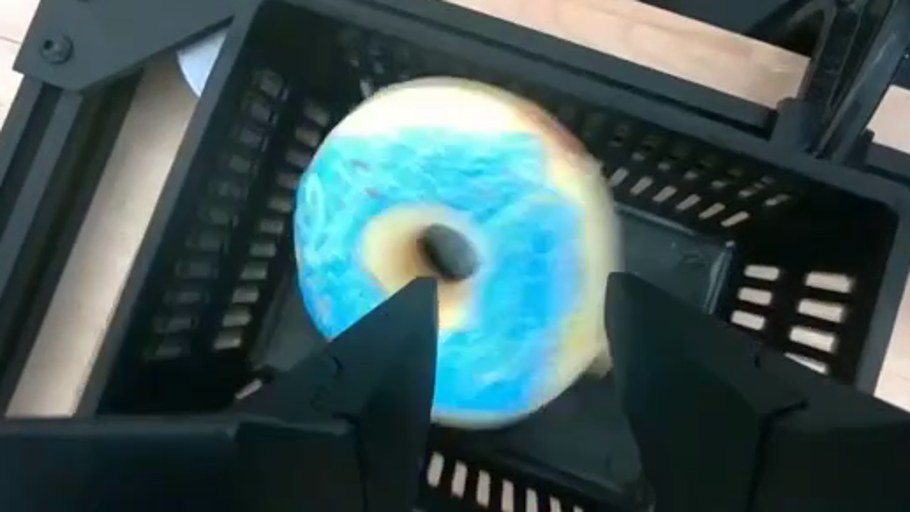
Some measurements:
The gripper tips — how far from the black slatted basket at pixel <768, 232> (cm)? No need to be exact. 8
